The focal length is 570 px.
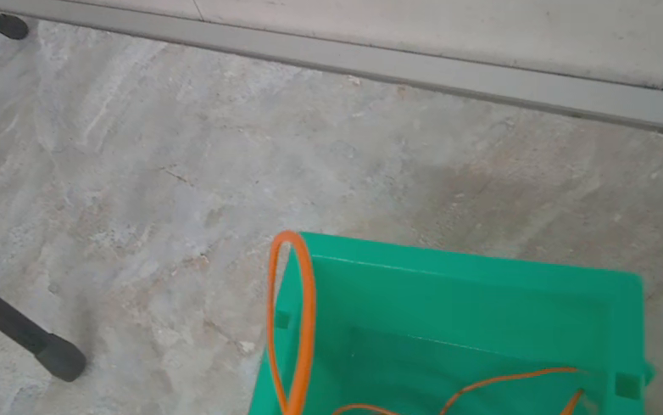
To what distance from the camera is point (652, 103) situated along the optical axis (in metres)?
0.324

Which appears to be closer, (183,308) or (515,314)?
(515,314)

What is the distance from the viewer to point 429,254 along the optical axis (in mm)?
218

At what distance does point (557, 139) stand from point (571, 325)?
12.3cm

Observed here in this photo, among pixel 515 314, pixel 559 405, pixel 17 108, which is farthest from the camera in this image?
pixel 17 108

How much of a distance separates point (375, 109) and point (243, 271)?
12.2cm

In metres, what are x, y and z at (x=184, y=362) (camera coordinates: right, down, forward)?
(-0.083, 0.080, 0.312)

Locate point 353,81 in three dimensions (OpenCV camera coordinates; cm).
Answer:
(1.2, -7.5, 36.8)

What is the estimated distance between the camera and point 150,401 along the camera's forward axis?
0.306 m

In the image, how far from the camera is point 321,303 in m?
0.255

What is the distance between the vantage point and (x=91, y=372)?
12.70 inches

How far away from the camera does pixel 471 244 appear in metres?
0.301

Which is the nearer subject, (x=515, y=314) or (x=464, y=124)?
(x=515, y=314)

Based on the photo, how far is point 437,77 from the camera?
1.183ft

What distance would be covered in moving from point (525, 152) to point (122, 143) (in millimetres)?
267

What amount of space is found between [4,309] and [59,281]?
0.066 m

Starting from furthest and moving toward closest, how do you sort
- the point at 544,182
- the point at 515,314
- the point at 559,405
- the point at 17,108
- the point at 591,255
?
the point at 17,108
the point at 544,182
the point at 591,255
the point at 559,405
the point at 515,314

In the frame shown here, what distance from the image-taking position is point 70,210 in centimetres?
38.2

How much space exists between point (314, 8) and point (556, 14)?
0.156 m

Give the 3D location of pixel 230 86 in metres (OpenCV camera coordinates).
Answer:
(-0.074, -0.080, 0.395)

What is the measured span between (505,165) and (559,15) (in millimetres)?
80

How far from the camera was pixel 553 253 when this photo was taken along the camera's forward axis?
0.949 ft

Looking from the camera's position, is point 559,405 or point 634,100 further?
point 634,100
